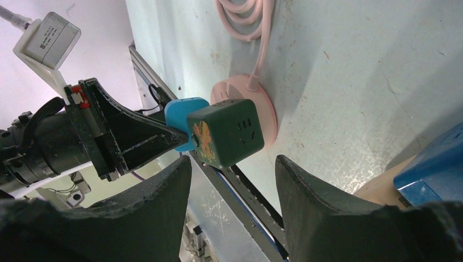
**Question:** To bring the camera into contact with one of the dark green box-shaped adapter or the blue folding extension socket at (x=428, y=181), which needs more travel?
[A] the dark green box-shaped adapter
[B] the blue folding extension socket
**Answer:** A

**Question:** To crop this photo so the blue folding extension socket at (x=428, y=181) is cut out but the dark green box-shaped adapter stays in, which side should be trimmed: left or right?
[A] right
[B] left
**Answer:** A

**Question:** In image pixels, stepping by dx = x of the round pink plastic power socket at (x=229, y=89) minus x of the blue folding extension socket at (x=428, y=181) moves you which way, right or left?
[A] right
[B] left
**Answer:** B

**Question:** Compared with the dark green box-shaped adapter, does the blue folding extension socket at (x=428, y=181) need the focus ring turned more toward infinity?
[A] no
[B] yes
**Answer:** A

